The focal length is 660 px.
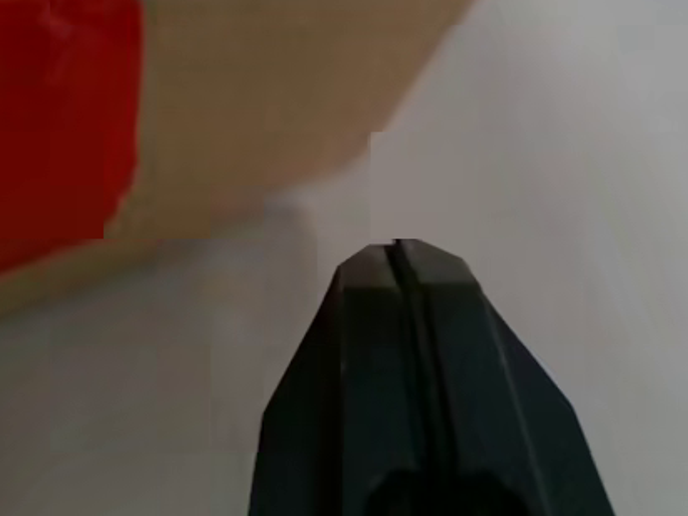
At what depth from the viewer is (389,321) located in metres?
0.07

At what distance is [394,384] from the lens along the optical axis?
0.06m

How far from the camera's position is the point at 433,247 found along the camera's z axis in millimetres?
83

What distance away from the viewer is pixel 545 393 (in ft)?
0.22

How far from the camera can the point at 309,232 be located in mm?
117

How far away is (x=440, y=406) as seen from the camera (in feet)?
0.20

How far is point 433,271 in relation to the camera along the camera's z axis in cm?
7.7
